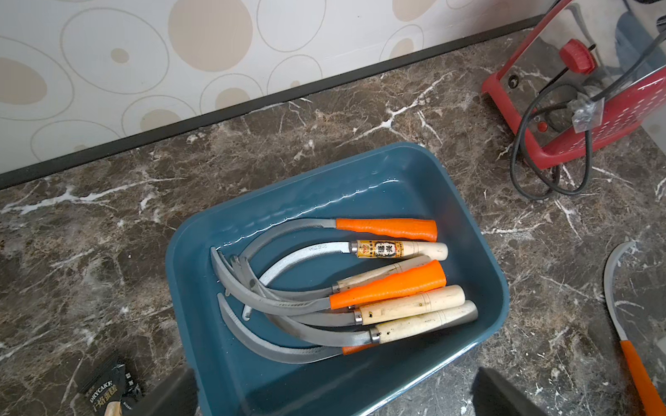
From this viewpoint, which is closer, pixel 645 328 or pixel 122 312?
pixel 122 312

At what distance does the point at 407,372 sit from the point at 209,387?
203 millimetres

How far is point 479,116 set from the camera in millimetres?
514

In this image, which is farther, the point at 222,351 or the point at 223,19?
the point at 223,19

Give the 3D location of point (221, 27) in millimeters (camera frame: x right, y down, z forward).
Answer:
(-143, -217, 376)

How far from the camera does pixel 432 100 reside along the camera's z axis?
20.17 inches

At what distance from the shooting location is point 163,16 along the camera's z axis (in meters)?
0.335

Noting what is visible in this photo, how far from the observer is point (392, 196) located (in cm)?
42.4

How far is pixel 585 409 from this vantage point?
0.360 meters

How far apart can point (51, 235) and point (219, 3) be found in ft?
1.116

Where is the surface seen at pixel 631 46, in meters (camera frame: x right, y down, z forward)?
(0.367, -0.186, 0.352)

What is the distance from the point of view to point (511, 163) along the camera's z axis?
17.12 inches

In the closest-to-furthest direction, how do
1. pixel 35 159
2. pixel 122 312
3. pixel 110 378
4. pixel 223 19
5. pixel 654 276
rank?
pixel 110 378 < pixel 122 312 < pixel 223 19 < pixel 35 159 < pixel 654 276

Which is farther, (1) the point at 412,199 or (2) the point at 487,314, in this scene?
(1) the point at 412,199

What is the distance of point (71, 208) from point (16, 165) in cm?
11.3

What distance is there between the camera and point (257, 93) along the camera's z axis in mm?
484

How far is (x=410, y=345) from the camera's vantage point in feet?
1.132

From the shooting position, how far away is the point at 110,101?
1.259ft

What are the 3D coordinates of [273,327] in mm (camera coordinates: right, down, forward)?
(-74, 140, 342)

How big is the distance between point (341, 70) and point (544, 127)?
34.5cm

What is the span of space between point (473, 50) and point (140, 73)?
1.907 feet

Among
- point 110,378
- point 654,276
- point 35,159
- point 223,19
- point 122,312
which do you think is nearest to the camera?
point 110,378

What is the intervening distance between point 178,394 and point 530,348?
45.7 cm
